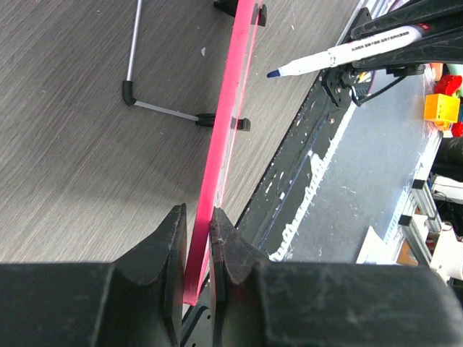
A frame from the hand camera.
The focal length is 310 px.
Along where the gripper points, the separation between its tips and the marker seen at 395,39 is 7.4cm.
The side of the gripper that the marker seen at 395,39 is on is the right.
